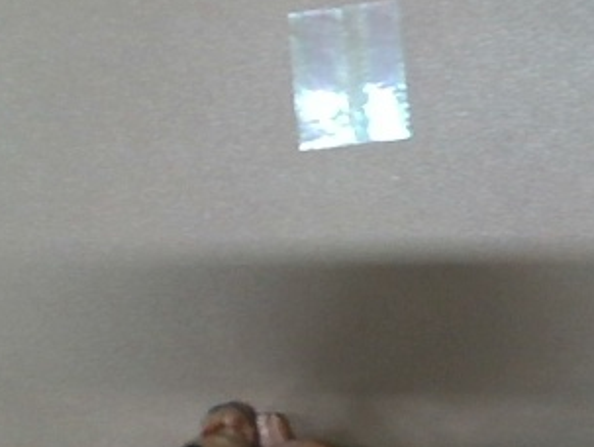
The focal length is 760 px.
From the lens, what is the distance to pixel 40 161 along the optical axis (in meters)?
0.174

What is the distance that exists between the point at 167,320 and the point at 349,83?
2.57 inches

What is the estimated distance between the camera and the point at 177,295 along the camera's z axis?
169 mm

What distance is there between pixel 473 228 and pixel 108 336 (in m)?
0.084

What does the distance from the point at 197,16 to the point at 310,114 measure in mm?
33

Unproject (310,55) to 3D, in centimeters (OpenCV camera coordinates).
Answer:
(0.3, -3.6, 16.2)

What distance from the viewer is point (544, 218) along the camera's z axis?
0.505 ft

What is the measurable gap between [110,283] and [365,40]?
7.7 centimetres

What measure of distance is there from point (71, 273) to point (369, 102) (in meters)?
0.076

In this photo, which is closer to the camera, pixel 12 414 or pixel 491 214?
pixel 491 214

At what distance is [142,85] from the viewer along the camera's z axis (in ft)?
0.556

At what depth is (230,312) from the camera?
0.549ft

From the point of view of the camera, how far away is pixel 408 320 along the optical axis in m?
0.160

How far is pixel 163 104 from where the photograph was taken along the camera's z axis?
0.553 ft

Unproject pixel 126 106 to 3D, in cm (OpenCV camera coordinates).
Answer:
(-3.7, -2.6, 17.0)

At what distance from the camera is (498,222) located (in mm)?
156

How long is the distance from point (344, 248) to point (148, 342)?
0.048 metres

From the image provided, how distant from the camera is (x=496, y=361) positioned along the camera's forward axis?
15.7 cm

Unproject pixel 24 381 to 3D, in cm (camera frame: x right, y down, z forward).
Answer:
(-6.1, 3.6, 17.7)
